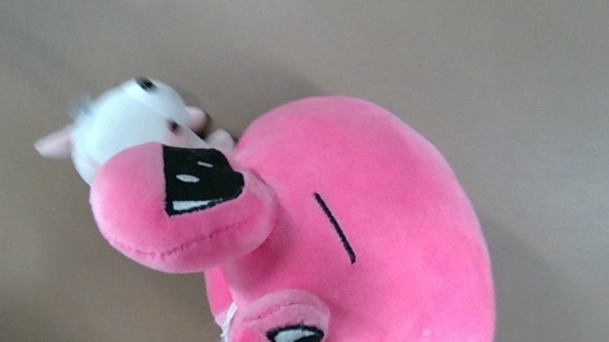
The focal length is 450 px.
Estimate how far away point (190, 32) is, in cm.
50.3
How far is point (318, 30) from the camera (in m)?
0.46
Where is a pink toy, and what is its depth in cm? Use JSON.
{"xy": [334, 228], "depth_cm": 17.0}
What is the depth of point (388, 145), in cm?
19.6
